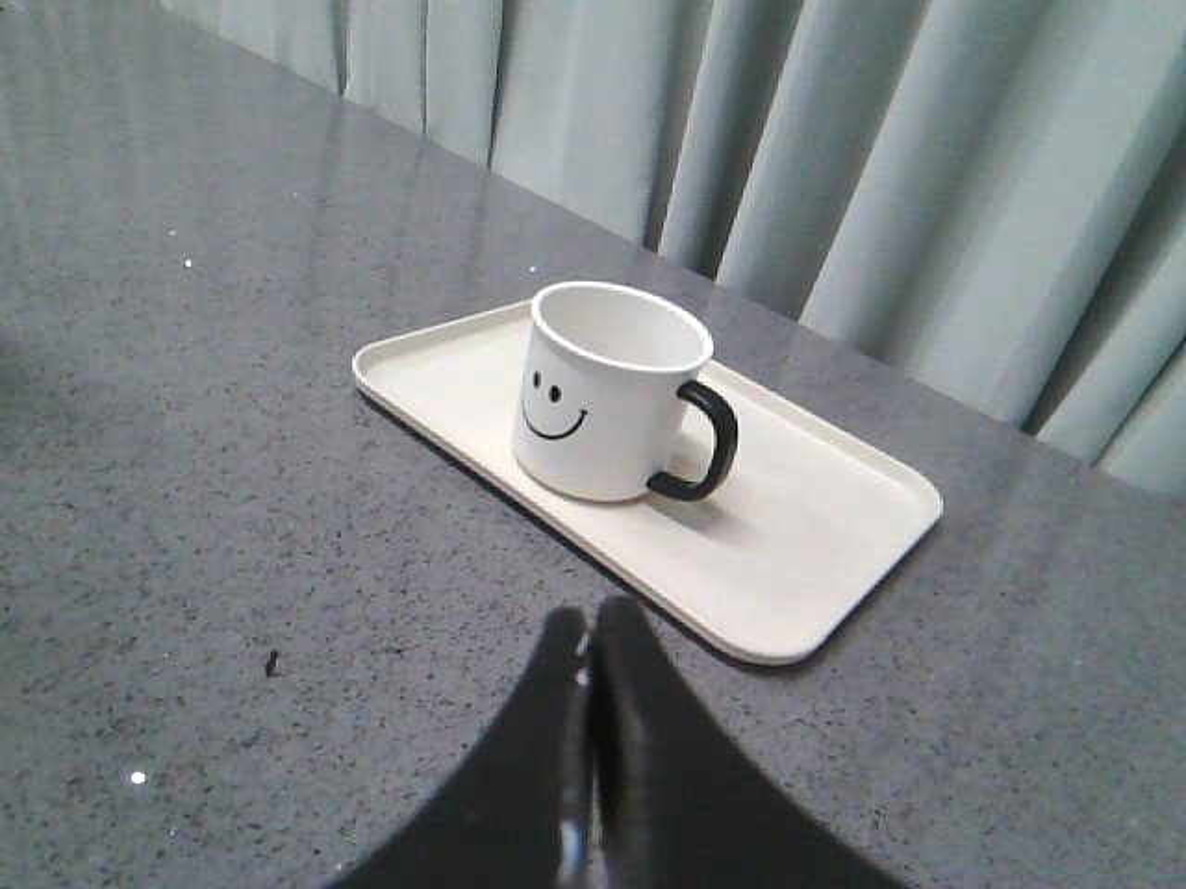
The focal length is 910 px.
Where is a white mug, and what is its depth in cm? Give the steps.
Position in the image: (579, 369)
Opposite edges: (522, 380), (731, 410)
Size in pixels = sqrt((731 - 522)^2 + (410 - 380)^2) = 211 px
True size: about 10.5 cm
Depth = focal length * true size / size in pixels = 910 * 10.5 / 211 = 45.3 cm
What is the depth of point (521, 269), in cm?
71.4
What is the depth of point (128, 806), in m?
0.29
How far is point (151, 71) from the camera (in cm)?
93.5
